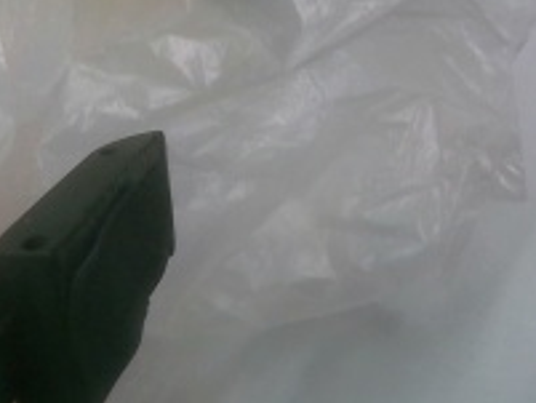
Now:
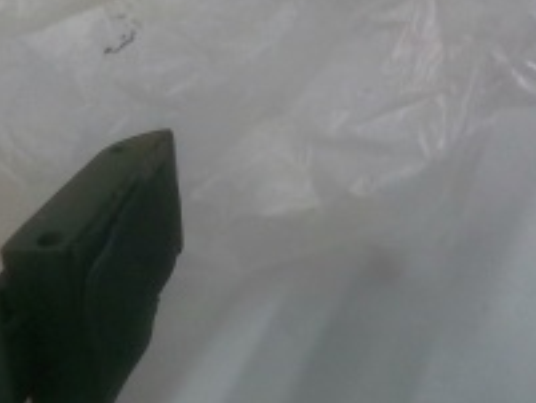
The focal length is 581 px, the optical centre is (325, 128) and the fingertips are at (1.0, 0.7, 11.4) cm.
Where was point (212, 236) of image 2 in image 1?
[240, 297]
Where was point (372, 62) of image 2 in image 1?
[379, 156]
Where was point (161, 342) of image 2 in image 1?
[192, 388]
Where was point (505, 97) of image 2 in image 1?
[489, 194]
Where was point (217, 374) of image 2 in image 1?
out of view
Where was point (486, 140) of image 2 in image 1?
[473, 228]
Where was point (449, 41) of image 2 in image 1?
[444, 144]
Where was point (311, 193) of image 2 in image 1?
[327, 265]
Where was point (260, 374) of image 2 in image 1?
out of view
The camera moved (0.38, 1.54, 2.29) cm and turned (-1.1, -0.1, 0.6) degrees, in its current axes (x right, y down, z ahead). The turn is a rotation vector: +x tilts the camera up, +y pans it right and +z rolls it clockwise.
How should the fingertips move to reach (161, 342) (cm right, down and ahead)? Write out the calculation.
Same point in image 1: (192, 388)
Lens distortion: small
Without the rotation = (192, 388) rotated by (1.1, 0.1, -0.6) degrees = (197, 376)
Parallax in x = 197 − 161 = 36 px
Pixels from centre = 197 − 325 = -128 px
Depth = (focal length × move right − pixels from centre × move ahead) ÷ parallax = (581 × 0.38 − (-128) × 2.29) ÷ 36 = (220.78 − (-293.12)) ÷ 36 = 513.9 ÷ 36 = 14.3 cm
Right of the camera = (x − centre x) × depth ÷ focal length = (161 − 325) × 14.3 ÷ 581 = -4.0 cm
Down from the camera = (y − centre y) × depth ÷ focal length = (342 − 128) × 14.3 ÷ 581 = 5.3 cm
From the fingertips = (right, down, depth) − fingertips = (-4.0, 5.3, 14.3) − (1.0, 0.7, 11.4) = (-5.0, 4.6, 2.9) cm
Between the fingers? no
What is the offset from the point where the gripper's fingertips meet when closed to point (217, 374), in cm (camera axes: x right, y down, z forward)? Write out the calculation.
Same point in image 1: out of view, so can't triangulate
Estimated depth ≈ 13.7 cm
Right of the camera = (x − centre x) × depth ÷ focal length = (217 − 325) × 13.7 ÷ 581 = -2.5 cm
Down from the camera = (y − centre y) × depth ÷ focal length = (374 − 128) × 13.7 ÷ 581 = 5.8 cm
From the fingertips = (right, down, depth) − fingertips = (-2.5, 5.8, 13.7) − (1.0, 0.7, 11.4) = (-3.5, 5.1, 2.3) cm
Between the fingers? no
